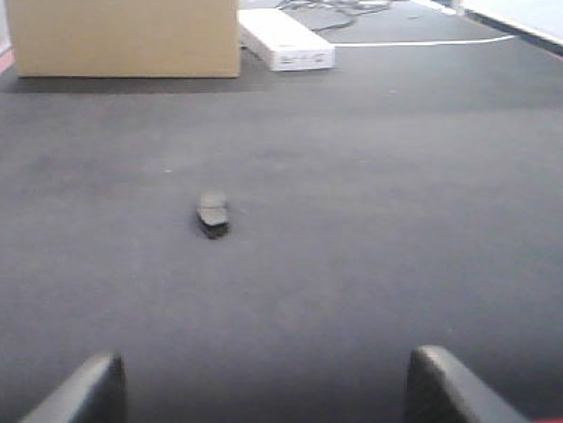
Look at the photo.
The spot at pixel [107, 320] has a depth from the camera of 0.608 metres.
Seen from the camera, the spot at pixel [172, 140] lies at a depth of 1.060 metres.
The spot at pixel [17, 392] is at a depth of 0.543 metres.
Along the camera's viewing axis, the spot at pixel [221, 341] is 0.588 metres out.
The distance between the lens and the spot at pixel [68, 154] is 1.000 metres.
The straight-line distance between the spot at pixel [107, 320] and the spot at pixel [221, 341] is 0.105 metres.
Taking depth into account, the spot at pixel [21, 124] and the spot at pixel [68, 154] are 0.184 metres apart.
The photo places the spot at pixel [21, 124] at a depth of 1.131 metres.
